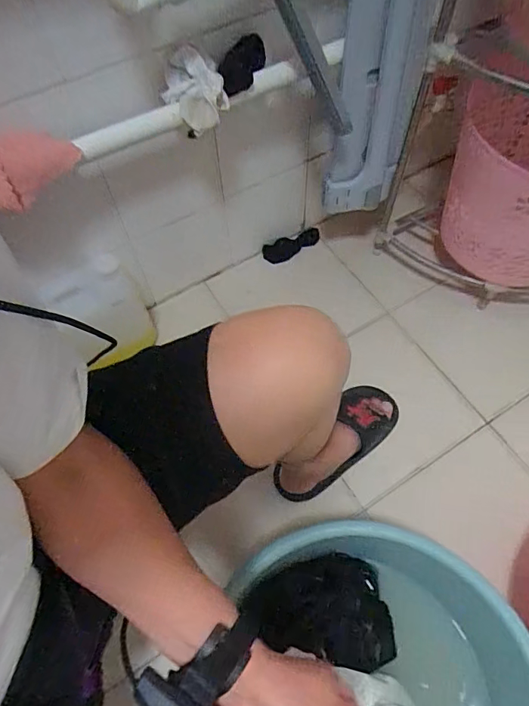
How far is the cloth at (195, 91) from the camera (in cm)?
65.0
